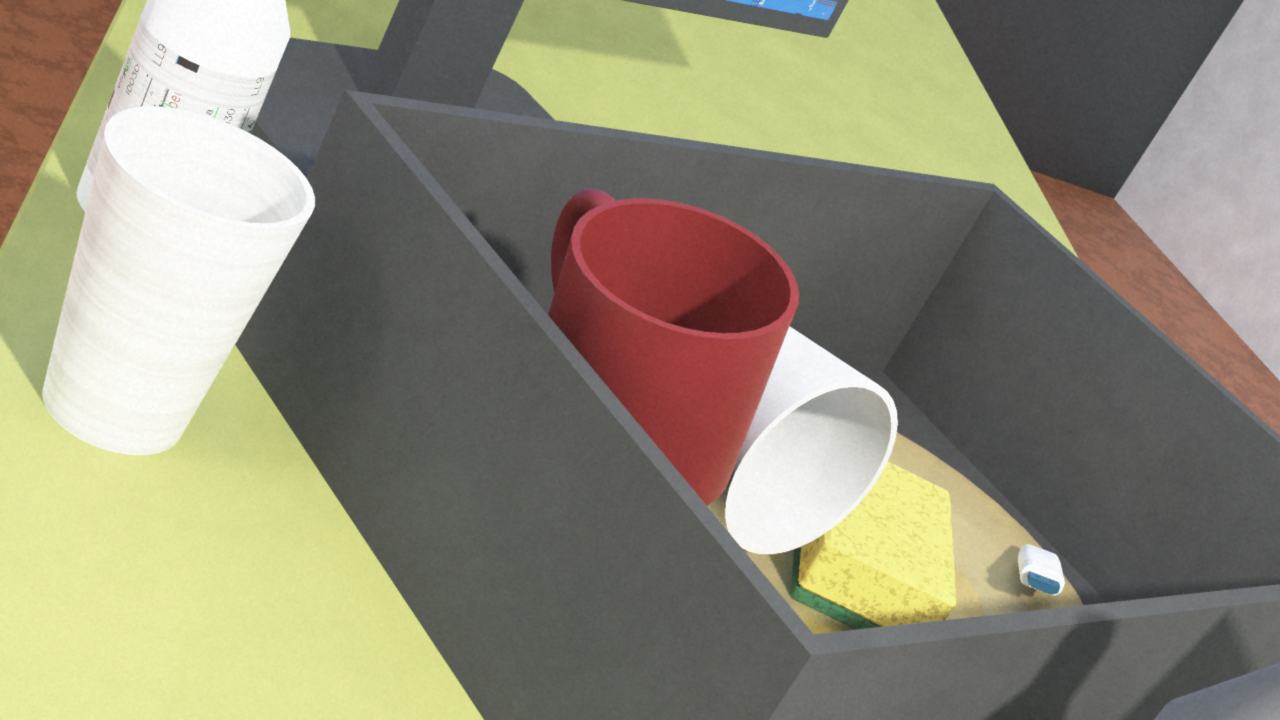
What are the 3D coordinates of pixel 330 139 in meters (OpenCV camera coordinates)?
(-0.116, -0.083, 0.725)

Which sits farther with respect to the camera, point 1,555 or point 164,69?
point 164,69

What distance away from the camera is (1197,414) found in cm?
89.4

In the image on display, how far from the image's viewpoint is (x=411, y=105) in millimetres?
735

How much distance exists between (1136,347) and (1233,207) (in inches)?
129.55

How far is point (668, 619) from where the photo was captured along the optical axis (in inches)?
23.03

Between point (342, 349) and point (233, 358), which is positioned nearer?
point (342, 349)

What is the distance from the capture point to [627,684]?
59.8 centimetres

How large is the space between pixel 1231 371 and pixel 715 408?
10.761 ft

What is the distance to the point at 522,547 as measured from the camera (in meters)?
0.64

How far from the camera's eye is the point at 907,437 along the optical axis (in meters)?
0.98

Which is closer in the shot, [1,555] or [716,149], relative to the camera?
[1,555]

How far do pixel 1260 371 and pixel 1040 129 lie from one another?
2.421 ft

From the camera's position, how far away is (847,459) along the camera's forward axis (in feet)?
2.59

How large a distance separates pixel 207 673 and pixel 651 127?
64.7 cm

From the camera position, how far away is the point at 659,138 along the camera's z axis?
826 mm

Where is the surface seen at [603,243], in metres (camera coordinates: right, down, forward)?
(-0.013, -0.042, 0.689)
